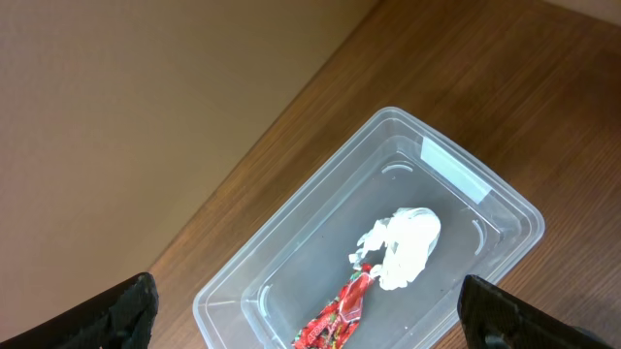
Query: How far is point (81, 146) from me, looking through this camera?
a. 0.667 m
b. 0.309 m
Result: b. 0.309 m
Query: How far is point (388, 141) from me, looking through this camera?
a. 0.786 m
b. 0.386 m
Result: b. 0.386 m
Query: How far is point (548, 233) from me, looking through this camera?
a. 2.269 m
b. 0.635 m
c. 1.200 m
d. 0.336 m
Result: d. 0.336 m
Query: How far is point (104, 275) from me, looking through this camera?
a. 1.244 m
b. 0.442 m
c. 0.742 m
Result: b. 0.442 m
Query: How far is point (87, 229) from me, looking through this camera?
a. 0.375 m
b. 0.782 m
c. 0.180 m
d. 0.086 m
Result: a. 0.375 m
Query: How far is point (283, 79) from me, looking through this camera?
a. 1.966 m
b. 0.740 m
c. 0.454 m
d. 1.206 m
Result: c. 0.454 m
